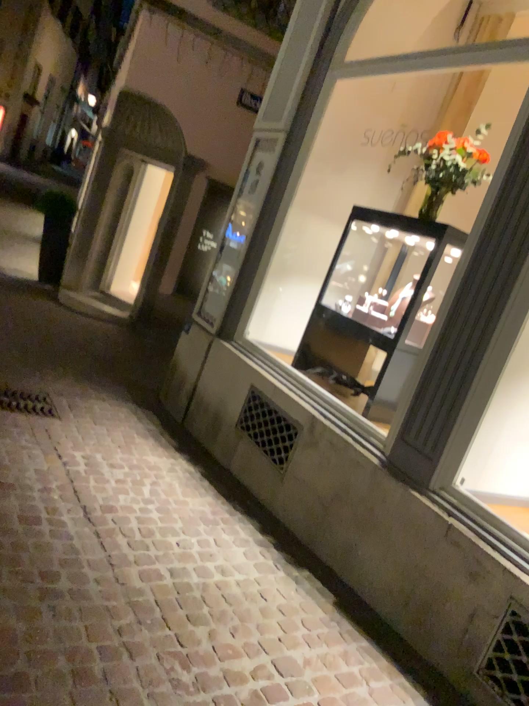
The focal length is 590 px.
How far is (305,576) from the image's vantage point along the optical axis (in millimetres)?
2775

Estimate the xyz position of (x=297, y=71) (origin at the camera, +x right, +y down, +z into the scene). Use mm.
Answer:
(250, -2018, 4359)

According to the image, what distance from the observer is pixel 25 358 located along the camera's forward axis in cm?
487

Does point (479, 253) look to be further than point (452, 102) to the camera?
No

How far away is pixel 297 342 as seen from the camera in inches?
172

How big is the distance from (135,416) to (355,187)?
239 cm

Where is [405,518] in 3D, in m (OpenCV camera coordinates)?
(0.63, 0.78, 2.65)

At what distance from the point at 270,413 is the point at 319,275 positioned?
4.23 ft

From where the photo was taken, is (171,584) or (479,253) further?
(479,253)

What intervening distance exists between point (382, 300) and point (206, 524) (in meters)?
2.24

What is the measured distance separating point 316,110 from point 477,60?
1.40 m

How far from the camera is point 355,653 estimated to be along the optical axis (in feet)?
7.45

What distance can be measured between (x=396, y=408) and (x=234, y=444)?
1270 mm

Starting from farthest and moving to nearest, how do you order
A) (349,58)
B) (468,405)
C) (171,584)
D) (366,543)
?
(349,58) > (366,543) > (468,405) > (171,584)

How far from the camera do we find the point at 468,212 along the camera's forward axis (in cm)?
474

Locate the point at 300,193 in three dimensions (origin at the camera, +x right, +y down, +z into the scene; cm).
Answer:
(27, -110, 428)

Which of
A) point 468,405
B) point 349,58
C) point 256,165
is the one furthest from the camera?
point 256,165

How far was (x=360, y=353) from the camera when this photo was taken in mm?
4492

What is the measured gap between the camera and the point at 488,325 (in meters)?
2.58

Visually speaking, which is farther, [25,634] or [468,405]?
[468,405]

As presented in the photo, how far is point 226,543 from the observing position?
9.50ft

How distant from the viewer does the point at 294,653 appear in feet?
7.16

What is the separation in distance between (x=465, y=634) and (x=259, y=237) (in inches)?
116
